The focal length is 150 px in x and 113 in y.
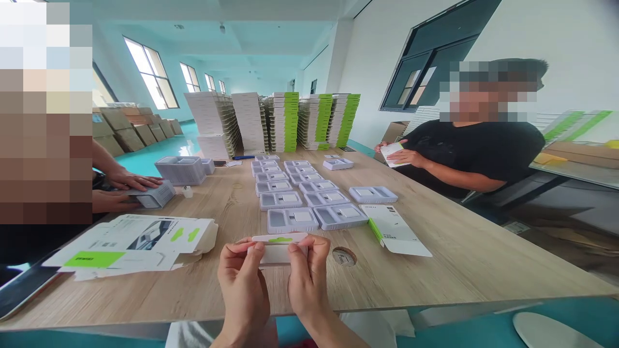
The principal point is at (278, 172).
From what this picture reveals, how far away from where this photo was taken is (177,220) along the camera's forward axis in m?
0.355

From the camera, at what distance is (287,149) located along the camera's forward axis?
106.8 cm

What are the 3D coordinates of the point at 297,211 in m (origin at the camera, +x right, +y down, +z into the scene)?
(0.060, 0.165, 0.473)

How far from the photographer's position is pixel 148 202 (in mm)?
495

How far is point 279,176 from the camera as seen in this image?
69.5 centimetres

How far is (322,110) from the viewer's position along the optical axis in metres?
1.008

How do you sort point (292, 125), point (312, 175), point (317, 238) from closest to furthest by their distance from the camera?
point (317, 238), point (312, 175), point (292, 125)

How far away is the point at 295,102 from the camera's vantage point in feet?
2.920

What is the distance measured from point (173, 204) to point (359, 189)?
0.702 meters

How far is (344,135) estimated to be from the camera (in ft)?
3.756

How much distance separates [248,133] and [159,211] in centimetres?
70.9

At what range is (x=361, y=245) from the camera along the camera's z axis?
0.383 metres

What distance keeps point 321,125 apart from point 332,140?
0.631ft

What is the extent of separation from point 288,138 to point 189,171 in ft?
2.130

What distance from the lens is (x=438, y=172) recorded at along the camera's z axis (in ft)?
2.127

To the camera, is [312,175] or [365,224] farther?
[312,175]

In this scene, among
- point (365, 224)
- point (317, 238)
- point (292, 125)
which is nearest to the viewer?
point (317, 238)

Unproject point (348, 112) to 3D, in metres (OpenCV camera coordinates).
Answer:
(0.481, -0.540, 1.032)

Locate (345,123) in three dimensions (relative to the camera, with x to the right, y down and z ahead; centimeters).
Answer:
(48.2, -46.2, 108.3)

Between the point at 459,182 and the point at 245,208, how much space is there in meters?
0.882

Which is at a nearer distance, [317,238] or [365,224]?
[317,238]

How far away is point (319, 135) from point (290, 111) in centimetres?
34.7
